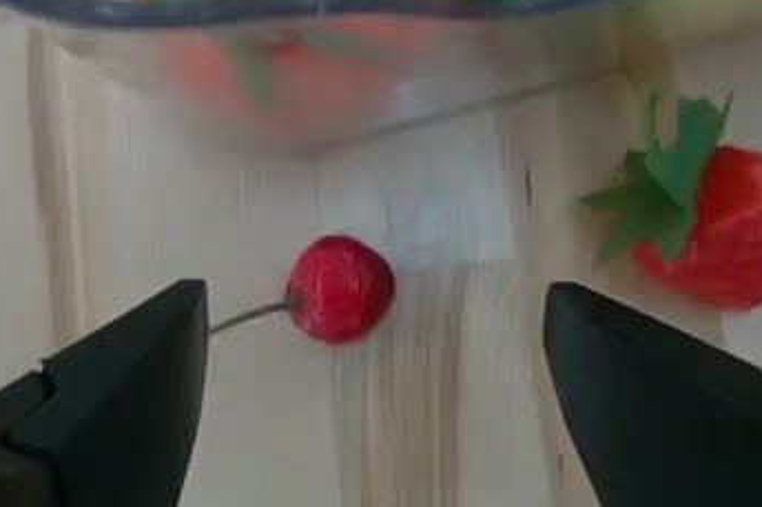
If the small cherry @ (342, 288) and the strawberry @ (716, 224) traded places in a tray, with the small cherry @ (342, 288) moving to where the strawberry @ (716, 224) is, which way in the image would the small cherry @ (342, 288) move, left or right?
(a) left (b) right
b
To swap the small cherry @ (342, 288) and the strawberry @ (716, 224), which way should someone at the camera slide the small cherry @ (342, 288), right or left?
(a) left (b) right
b
